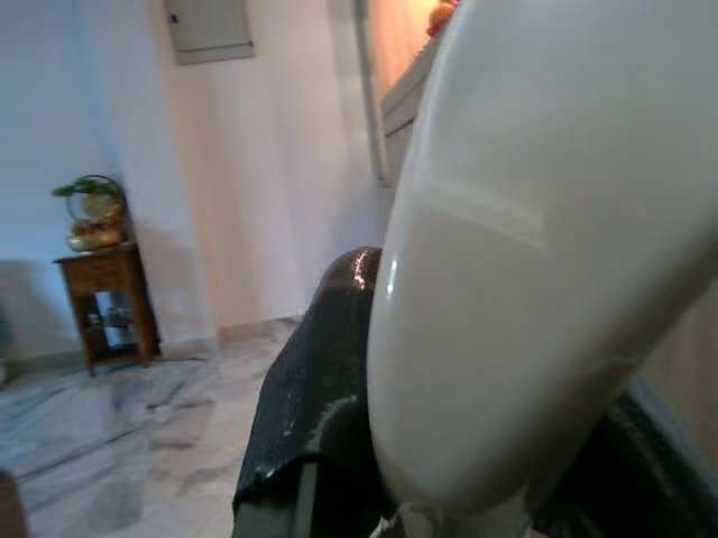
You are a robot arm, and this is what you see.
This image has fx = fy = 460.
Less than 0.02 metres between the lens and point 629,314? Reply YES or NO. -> NO
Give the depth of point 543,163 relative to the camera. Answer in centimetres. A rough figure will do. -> 5 centimetres
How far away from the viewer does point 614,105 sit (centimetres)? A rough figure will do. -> 5 centimetres
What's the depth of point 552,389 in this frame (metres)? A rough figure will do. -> 0.06 metres
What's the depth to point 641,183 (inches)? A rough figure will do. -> 2 inches
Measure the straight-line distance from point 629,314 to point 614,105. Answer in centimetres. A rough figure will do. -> 2 centimetres
